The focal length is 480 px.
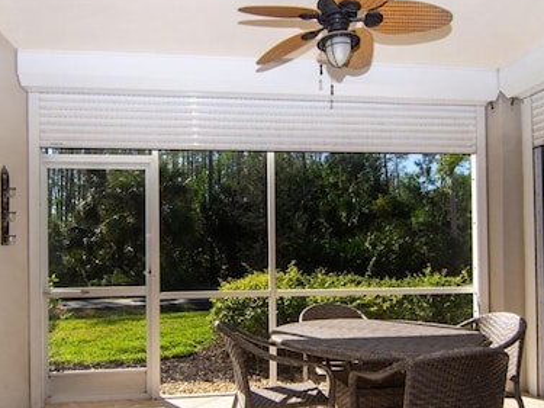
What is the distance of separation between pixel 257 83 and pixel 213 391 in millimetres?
2589

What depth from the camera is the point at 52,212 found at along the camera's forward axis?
3.80 m

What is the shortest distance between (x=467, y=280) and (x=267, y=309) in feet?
6.03

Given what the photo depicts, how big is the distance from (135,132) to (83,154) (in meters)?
0.47

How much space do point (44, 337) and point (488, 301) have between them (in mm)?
3750

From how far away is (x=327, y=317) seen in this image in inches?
136

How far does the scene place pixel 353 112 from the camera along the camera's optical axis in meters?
4.18

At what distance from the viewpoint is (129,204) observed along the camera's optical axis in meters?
3.93

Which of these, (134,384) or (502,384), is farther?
(134,384)

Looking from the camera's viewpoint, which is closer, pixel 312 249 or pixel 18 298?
pixel 18 298

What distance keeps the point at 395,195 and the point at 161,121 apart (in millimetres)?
2129

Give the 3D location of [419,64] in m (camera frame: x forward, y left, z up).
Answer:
(4.11, -1.21, 1.13)

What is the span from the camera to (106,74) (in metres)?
3.71

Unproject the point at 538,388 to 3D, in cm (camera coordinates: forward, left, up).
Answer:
(390, -217, -151)

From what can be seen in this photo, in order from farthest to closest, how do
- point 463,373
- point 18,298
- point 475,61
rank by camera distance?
point 475,61, point 18,298, point 463,373

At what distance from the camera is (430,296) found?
14.2ft

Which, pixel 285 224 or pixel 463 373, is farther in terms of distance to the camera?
pixel 285 224

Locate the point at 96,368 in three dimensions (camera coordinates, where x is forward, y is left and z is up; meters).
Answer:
(3.82, 1.45, -1.35)

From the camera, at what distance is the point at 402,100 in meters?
4.22

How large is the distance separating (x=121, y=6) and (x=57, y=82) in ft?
3.24

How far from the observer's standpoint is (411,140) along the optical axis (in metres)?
4.27

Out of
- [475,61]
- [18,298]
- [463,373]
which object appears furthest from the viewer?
[475,61]

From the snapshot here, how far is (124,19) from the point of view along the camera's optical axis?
125 inches
